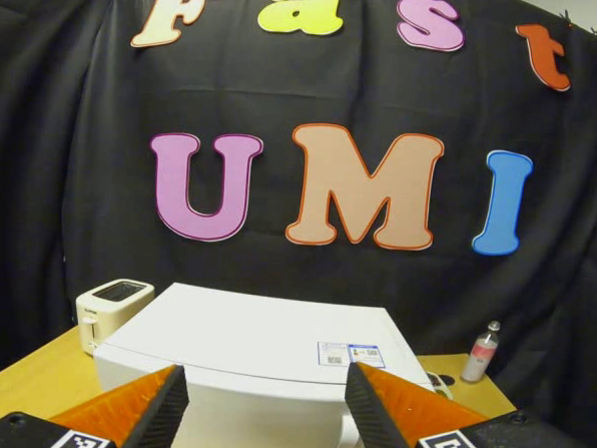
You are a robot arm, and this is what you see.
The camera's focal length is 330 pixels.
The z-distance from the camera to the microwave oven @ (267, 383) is thirty centimetres.
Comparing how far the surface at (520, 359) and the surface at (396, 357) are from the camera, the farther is the surface at (520, 359).
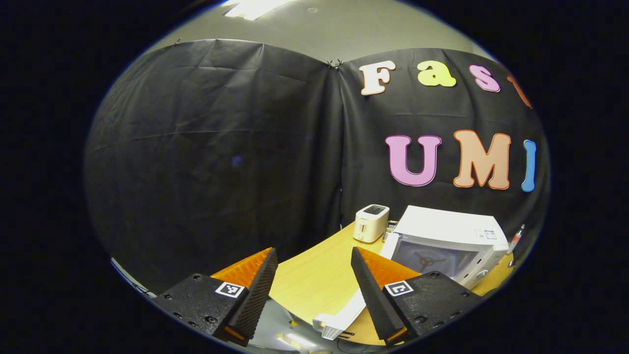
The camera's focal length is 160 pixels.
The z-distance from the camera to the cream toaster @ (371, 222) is sixty-four centimetres.
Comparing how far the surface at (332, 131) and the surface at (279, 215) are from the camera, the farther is the surface at (332, 131).
